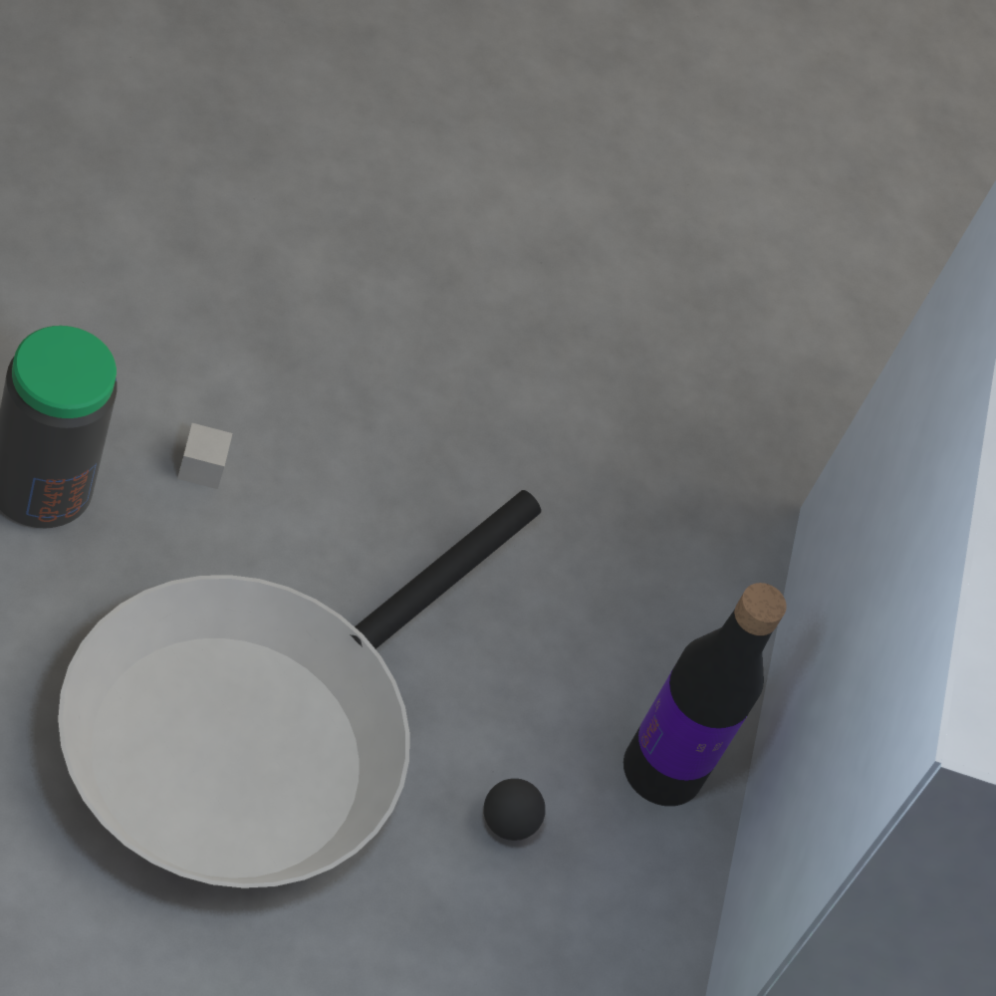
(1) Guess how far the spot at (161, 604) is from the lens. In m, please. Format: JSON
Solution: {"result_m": 2.04}
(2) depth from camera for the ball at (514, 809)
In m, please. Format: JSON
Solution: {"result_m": 2.01}
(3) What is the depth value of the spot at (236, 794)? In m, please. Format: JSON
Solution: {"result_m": 2.01}
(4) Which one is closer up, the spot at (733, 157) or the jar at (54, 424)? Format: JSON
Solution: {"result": "jar at (54, 424)"}
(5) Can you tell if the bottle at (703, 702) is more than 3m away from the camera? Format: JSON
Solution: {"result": false}
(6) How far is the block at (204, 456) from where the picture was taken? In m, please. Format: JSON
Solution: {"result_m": 2.12}
